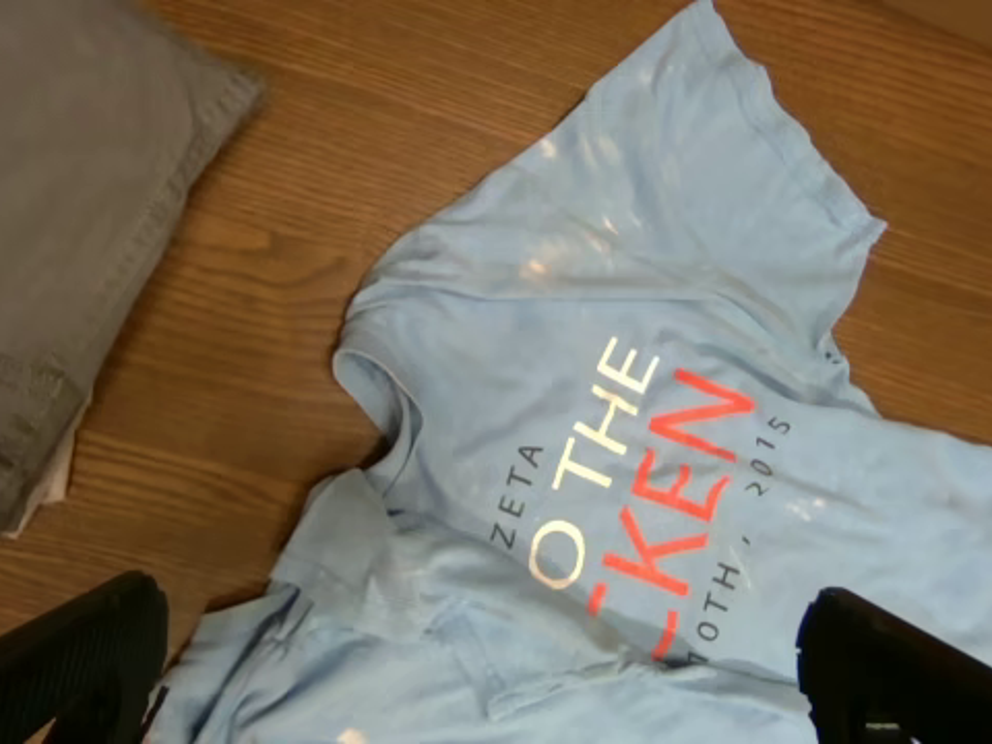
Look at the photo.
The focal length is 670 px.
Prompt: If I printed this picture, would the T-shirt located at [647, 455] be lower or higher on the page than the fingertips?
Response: Higher

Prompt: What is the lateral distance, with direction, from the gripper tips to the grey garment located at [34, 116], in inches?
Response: 7.1 in left

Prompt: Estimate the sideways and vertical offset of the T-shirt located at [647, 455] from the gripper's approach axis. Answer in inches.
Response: 3.6 in right / 5.5 in down

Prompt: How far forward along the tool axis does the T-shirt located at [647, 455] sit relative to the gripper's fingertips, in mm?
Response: About 257 mm

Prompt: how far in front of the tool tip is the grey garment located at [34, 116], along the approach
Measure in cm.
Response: About 21.1 cm

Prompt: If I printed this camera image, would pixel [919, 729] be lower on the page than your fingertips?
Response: Yes

